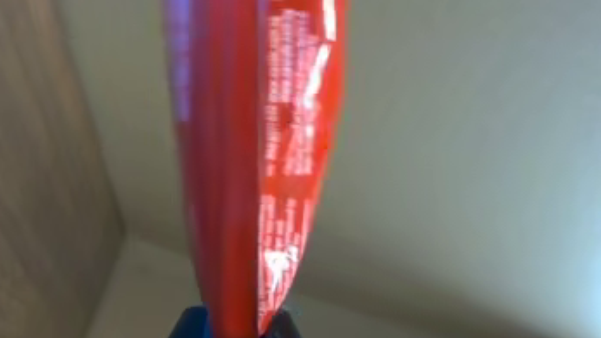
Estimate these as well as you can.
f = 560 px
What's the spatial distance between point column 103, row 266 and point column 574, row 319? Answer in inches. Around 21.9 in.
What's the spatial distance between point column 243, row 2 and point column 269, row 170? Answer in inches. Around 0.9 in.
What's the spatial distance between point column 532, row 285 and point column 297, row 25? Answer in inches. Around 21.3 in.
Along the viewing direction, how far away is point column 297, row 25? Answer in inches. Around 2.7 in.
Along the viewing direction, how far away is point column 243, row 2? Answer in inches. Around 2.6 in.
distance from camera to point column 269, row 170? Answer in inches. Around 2.9 in.
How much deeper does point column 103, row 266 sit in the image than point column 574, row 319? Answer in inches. Around 4.4 in.
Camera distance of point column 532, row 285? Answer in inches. Around 21.7 in.
